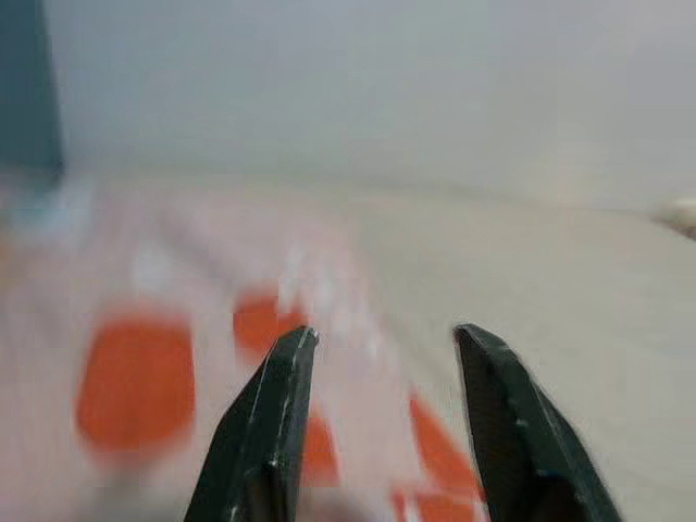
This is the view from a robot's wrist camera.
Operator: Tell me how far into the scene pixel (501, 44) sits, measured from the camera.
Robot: approximately 0.874 meters
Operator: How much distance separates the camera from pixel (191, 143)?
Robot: approximately 0.847 meters
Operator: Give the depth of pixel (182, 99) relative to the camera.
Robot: approximately 0.836 meters
